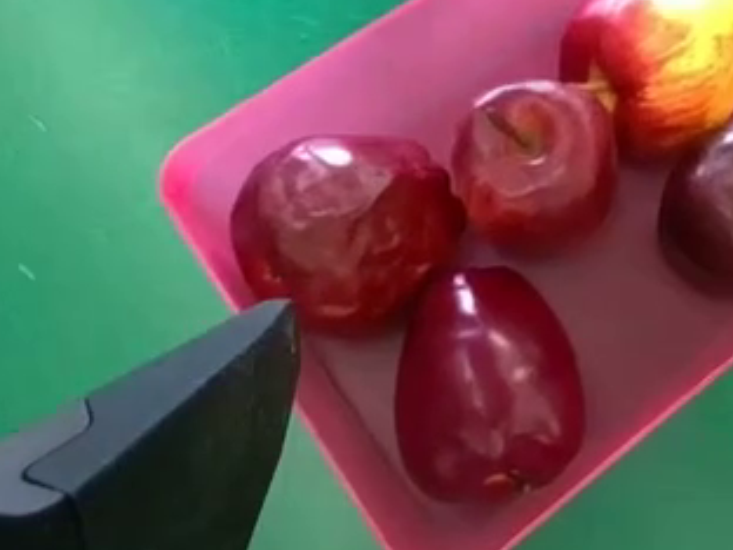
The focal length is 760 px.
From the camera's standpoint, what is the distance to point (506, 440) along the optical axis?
0.257m

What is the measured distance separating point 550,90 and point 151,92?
0.676 ft

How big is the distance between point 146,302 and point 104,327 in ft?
0.066

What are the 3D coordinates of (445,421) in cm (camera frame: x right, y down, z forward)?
(2.8, 5.0, 26.5)

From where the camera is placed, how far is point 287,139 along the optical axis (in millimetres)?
317

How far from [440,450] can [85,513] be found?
0.208m

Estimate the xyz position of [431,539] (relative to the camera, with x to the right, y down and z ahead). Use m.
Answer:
(0.024, 0.093, 0.277)

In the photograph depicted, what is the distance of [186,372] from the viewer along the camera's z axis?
3.41 inches

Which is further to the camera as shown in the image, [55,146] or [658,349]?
[55,146]

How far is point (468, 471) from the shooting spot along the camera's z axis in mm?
260

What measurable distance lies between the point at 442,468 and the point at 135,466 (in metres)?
0.204

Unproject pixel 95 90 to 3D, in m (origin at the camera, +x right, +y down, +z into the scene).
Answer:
(-0.129, -0.090, 0.394)

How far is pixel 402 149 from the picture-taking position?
11.85 inches

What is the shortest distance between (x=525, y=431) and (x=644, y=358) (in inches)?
3.22

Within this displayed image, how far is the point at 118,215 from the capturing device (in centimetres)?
37.3

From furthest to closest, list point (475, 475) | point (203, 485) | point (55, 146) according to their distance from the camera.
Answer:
point (55, 146) → point (475, 475) → point (203, 485)

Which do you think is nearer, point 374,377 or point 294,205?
point 294,205

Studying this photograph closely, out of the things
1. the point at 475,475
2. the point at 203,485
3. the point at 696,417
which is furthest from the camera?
the point at 696,417

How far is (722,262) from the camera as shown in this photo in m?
0.261

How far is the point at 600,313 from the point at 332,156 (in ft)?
0.427

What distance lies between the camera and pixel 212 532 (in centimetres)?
8.8

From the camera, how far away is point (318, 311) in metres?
0.286

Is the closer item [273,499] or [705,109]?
[705,109]
